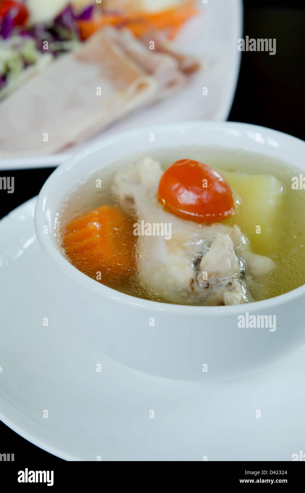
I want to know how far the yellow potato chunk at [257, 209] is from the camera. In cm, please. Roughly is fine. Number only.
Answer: 31
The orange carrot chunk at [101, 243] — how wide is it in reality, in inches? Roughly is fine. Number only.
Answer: 1
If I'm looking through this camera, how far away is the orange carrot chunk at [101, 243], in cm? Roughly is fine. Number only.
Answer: 29
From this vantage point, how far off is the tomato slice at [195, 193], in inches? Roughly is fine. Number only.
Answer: 11
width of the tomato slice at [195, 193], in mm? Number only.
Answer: 22
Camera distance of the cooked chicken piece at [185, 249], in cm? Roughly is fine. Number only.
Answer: 28
